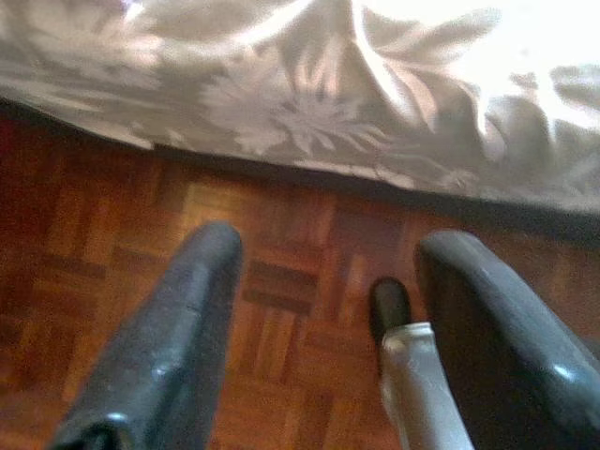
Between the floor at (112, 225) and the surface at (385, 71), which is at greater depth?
floor at (112, 225)
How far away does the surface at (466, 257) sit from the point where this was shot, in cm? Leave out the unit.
8.0
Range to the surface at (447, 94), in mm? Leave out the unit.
266
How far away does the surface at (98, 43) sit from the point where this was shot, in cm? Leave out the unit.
28.3
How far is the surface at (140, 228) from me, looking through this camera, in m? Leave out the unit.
0.700
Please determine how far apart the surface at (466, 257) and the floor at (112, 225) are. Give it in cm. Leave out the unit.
73.8
